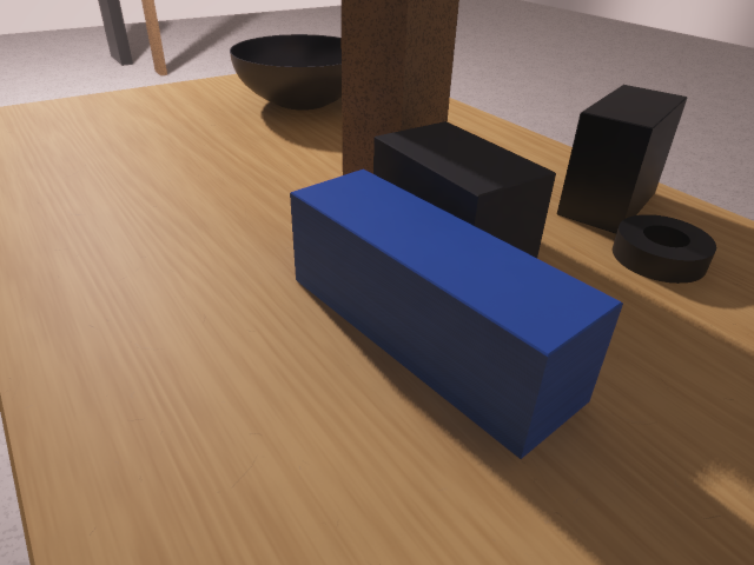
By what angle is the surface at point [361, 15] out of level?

90 deg

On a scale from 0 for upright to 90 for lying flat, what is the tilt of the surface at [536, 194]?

0 deg

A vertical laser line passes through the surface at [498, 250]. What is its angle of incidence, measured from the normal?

0 deg

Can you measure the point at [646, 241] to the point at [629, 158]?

6.5 cm

